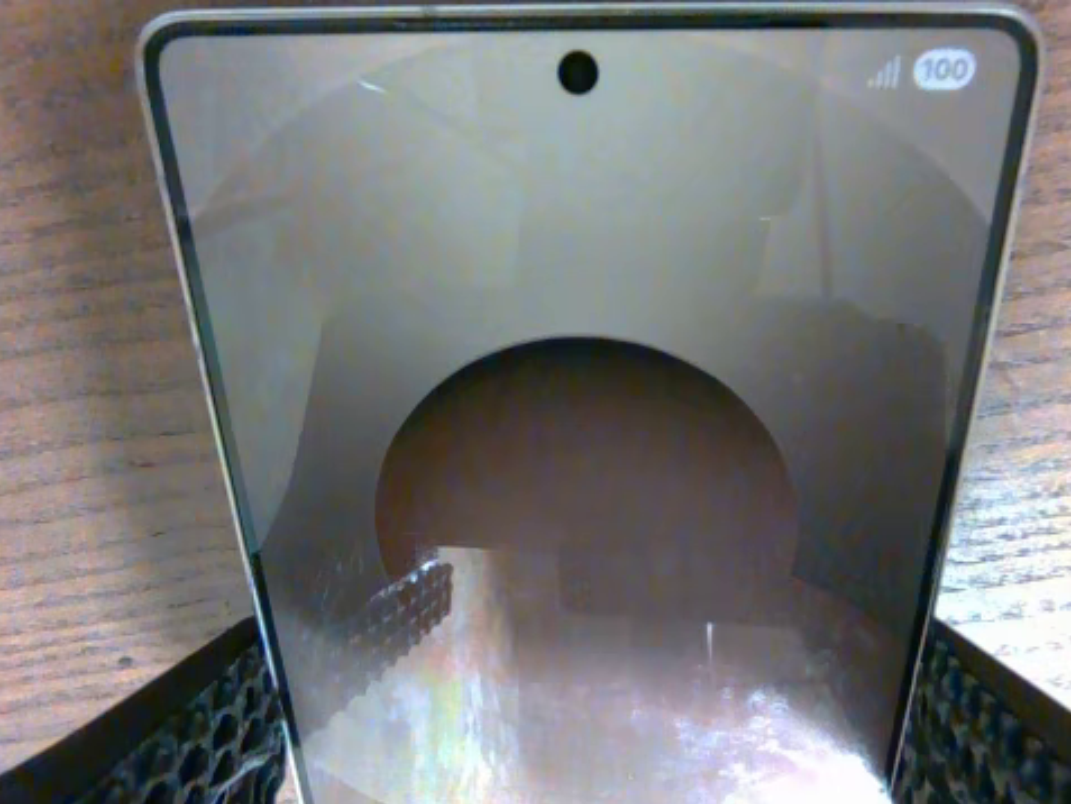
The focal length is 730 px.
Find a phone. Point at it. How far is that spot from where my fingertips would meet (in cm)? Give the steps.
Where the fingertips would meet: at (588, 664), depth ≈ 9.5 cm
Phone: at (593, 239), depth ≈ 7.2 cm
Forward = object depth - fingertip depth = 7.2 - 9.5 = -2.3 cm
Right of the fingertips ≈ 0.1 cm
Down from the fingertips ≈ -5.0 cm
Total distance = √(forward² + right² + down²) = √((-2.3)² + 0.1² + (-5.0)²) = 5.5 cm
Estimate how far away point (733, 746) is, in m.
0.097
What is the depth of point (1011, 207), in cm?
7.3
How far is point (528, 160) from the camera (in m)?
0.069
